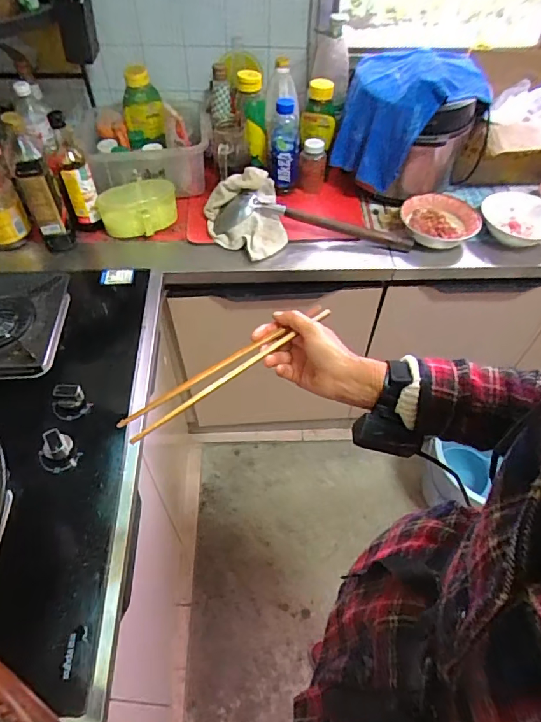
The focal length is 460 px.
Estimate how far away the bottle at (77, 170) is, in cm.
97.7
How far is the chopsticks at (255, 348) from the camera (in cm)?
49.8
